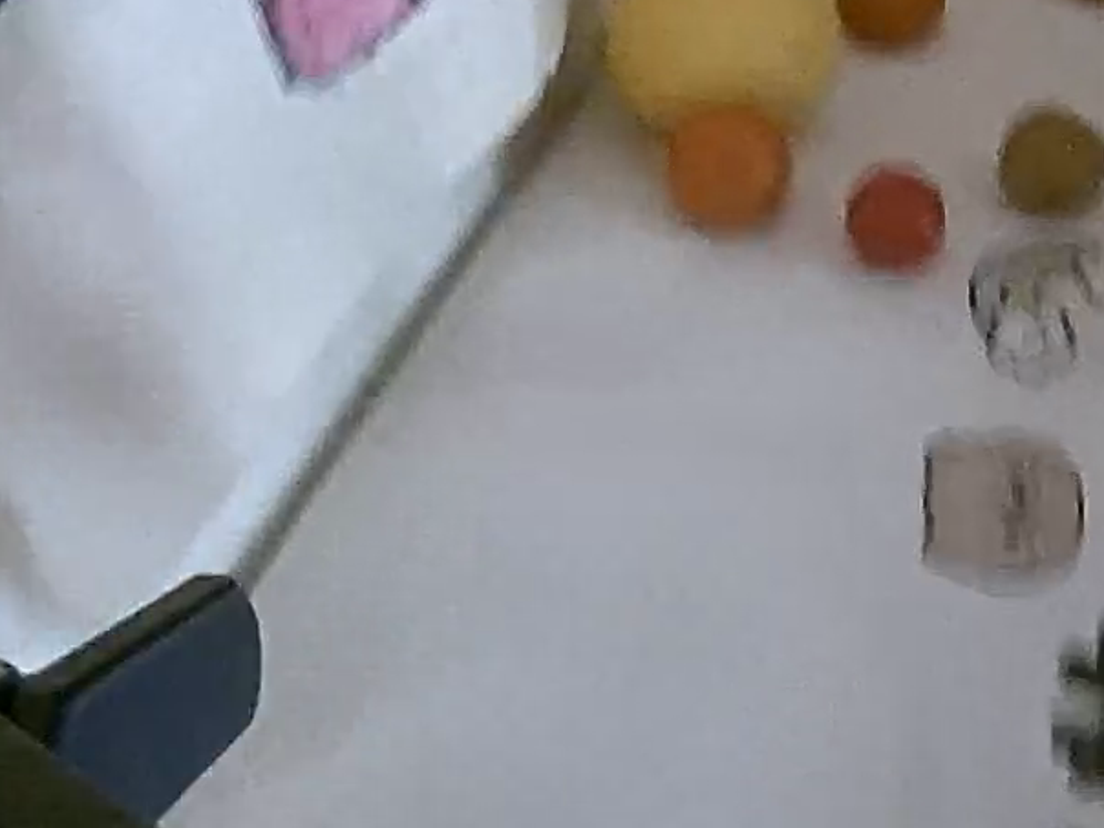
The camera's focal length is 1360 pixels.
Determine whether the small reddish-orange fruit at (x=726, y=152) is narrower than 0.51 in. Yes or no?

no

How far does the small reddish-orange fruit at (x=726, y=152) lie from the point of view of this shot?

Approximately 12.9 in.

